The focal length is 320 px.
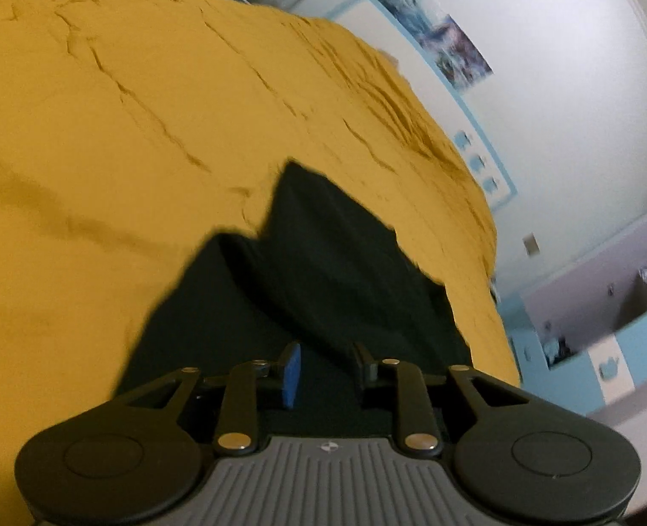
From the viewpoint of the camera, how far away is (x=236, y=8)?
597 millimetres

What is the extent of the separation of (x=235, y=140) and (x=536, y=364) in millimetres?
2201

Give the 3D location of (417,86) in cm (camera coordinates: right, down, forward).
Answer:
(54.2, -103.8, 161.4)

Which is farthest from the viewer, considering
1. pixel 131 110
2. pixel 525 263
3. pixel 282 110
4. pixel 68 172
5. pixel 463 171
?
pixel 525 263

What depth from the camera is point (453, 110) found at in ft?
5.439

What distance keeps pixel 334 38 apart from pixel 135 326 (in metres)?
1.469

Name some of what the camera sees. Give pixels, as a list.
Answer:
- garment (327, 262)

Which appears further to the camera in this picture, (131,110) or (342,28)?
(342,28)

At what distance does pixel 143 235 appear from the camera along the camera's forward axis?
0.193 meters

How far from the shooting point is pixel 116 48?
229mm

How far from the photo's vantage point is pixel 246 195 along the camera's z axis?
0.326 meters

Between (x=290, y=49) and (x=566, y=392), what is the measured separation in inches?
86.44

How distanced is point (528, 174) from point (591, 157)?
543mm

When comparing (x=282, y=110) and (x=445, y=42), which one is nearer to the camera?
(x=282, y=110)

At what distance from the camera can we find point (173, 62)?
0.303 meters

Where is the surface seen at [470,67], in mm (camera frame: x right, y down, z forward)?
(868, -1180, 1515)

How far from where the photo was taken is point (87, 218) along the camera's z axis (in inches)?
6.11

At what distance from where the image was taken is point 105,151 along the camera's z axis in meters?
0.182
